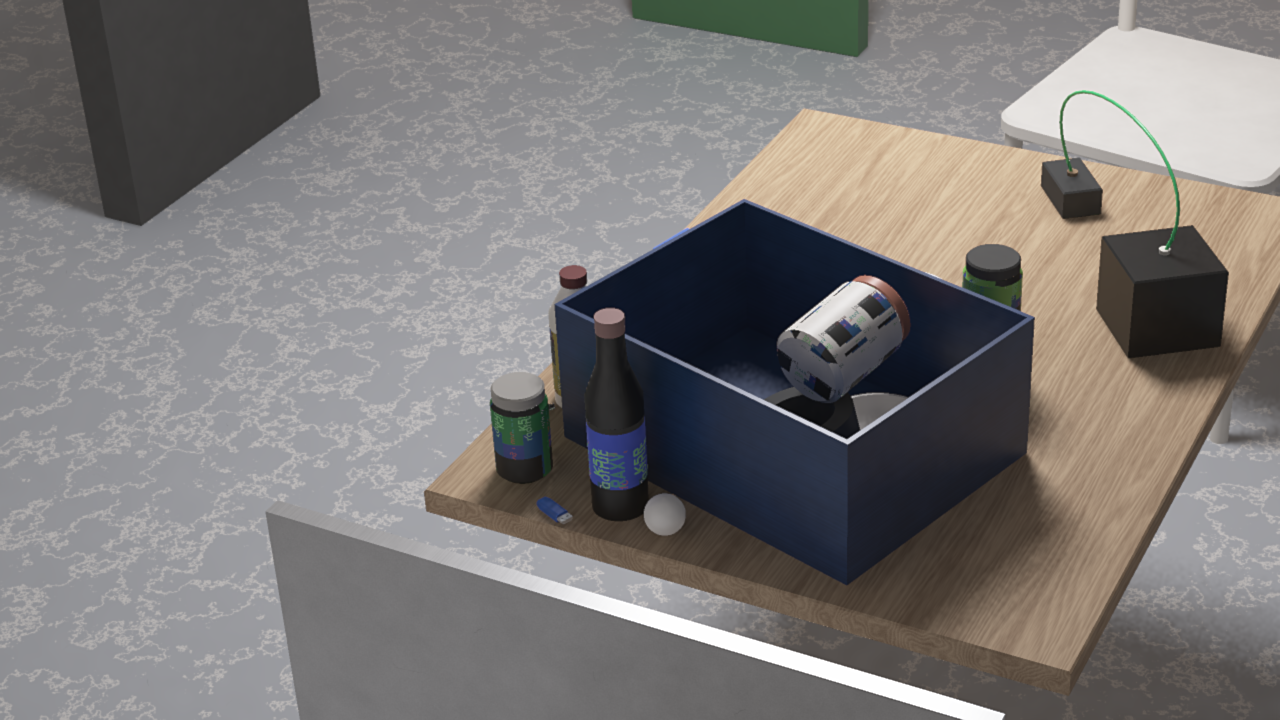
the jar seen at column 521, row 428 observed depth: 2.36 m
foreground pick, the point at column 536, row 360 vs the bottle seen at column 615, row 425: the bottle seen at column 615, row 425
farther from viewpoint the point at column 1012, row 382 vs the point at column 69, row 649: the point at column 69, row 649
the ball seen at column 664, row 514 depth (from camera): 2.29 m
